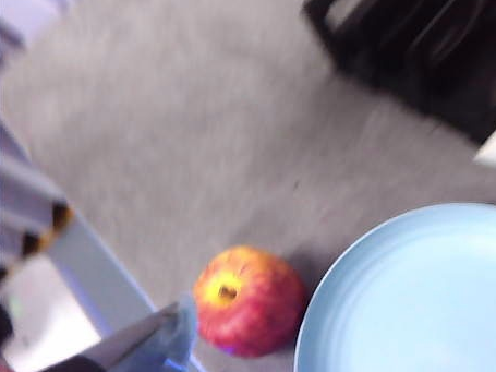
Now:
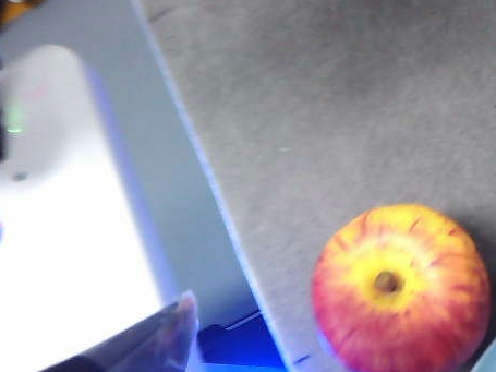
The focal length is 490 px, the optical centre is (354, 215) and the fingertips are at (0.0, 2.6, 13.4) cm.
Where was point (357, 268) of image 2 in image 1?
[208, 291]
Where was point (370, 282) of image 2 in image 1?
[216, 294]
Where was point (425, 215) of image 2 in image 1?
[236, 251]
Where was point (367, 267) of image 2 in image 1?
[213, 288]
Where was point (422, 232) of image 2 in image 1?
[234, 259]
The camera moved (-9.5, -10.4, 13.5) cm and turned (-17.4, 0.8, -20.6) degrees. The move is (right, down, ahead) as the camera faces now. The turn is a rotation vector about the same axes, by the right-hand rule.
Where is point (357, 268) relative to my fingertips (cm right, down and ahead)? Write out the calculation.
In image 1: (208, 291)
Lens distortion: small
Corrected for the turn = (208, 291) rotated by (17.4, -0.8, 20.6) degrees = (207, 85)
Disparity in y = 85 − 268 = -183 px
Pixels from centre = 85 − 215 = -130 px
Depth = (focal length × move down − pixels from centre × move ahead) ÷ disparity = (490 × (-10.4) − (-130) × 13.5) ÷ (-183) = (-5096 − (-1755)) ÷ (-183) = -3341 ÷ (-183) = 18.3 cm
Right of the camera = (x − centre x) × depth ÷ focal length = (357 − 354) × 18.3 ÷ 490 = 0.1 cm
Down from the camera = (y − centre y) × depth ÷ focal length = (268 − 215) × 18.3 ÷ 490 = 2.0 cm
Offset = (right, down, depth) − fingertips = (0.1, 2.0, 18.3) − (0.0, 2.6, 13.4) = (0.1, -0.6, 4.9) cm
Between the fingers? no
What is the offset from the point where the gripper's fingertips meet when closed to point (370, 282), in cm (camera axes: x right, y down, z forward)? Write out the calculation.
In image 1: (216, 294)
Lens distortion: small
Corrected for the turn = (216, 294) rotated by (17.4, -0.8, 20.6) degrees = (214, 91)
Disparity in y = 91 − 282 = -191 px
Pixels from centre = 91 − 215 = -124 px
Depth = (focal length × move down − pixels from centre × move ahead) ÷ disparity = (490 × (-10.4) − (-124) × 13.5) ÷ (-191) = (-5096 − (-1674)) ÷ (-191) = -3422 ÷ (-191) = 17.9 cm
Right of the camera = (x − centre x) × depth ÷ focal length = (370 − 354) × 17.9 ÷ 490 = 0.6 cm
Down from the camera = (y − centre y) × depth ÷ focal length = (282 − 215) × 17.9 ÷ 490 = 2.4 cm
Offset = (right, down, depth) − fingertips = (0.6, 2.4, 17.9) − (0.0, 2.6, 13.4) = (0.6, -0.2, 4.5) cm
Between the fingers? no
